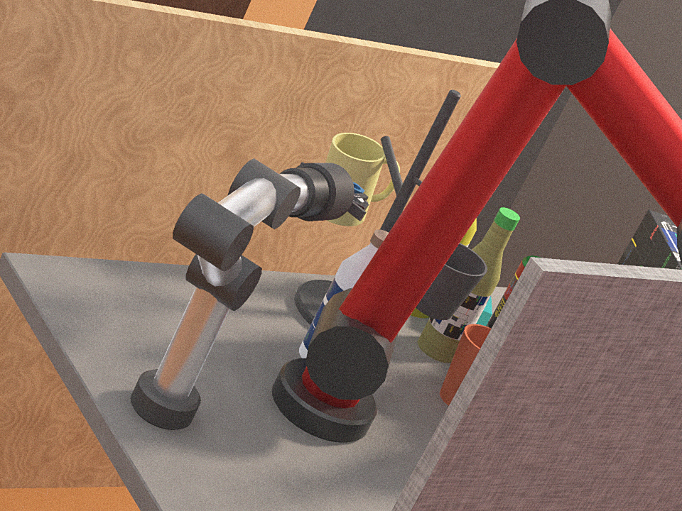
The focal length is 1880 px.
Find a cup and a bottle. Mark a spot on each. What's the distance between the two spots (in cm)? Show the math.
Cup: at (452, 284), depth ≈ 239.8 cm
Bottle: at (452, 329), depth ≈ 256.0 cm
Offset in the image plane ≈ 6.5 cm
Depth offset = 256.0 - 239.8 = 16.2 cm
Total distance = √(offset in the image plane² + depth offset²) = √(6.5² + 16.2²) = 17.5 cm
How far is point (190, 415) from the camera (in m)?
2.17
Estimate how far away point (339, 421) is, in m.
2.27
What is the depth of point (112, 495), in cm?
306.5
